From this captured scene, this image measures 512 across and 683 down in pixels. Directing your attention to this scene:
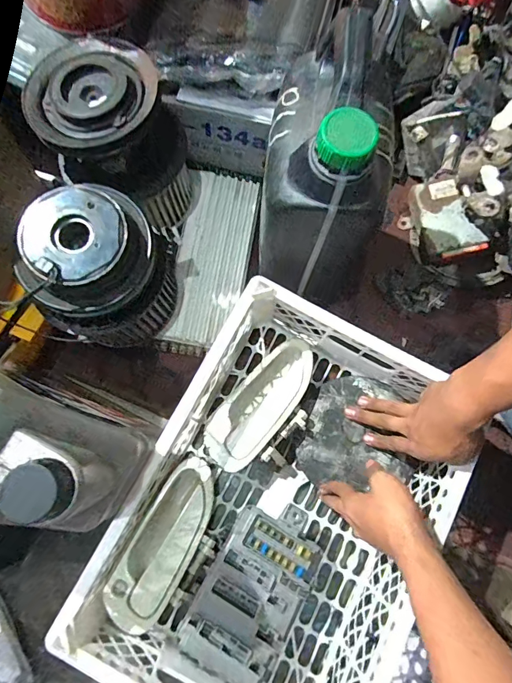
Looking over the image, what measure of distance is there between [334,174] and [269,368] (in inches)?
11.56

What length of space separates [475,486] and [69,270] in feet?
1.91

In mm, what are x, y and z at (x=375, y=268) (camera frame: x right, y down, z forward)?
(178, -108, 620)

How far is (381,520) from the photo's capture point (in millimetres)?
407

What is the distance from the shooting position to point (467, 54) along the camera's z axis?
647 millimetres

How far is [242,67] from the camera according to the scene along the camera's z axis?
18.94 inches

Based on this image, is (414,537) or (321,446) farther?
(321,446)

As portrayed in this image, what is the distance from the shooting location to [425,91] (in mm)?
653

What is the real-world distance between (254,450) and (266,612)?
178 mm

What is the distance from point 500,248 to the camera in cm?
59.0

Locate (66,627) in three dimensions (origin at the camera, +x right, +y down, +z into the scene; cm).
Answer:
(-18.4, 27.7, 40.6)

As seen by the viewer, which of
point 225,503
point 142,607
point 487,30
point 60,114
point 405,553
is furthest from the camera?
point 487,30

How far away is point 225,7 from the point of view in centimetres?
49.1

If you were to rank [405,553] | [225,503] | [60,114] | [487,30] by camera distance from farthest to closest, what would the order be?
1. [487,30]
2. [225,503]
3. [60,114]
4. [405,553]

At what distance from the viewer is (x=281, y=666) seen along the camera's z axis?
0.52 m

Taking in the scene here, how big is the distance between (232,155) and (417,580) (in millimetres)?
550

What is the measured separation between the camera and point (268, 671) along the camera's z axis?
1.467 feet

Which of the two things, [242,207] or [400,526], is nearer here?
[400,526]

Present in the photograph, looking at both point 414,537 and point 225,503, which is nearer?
point 414,537

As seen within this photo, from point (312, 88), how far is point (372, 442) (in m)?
0.42

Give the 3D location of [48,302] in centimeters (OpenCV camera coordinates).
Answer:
(-20.1, -3.8, 40.7)

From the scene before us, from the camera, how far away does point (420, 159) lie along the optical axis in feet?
2.13

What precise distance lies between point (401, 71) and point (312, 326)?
0.45m
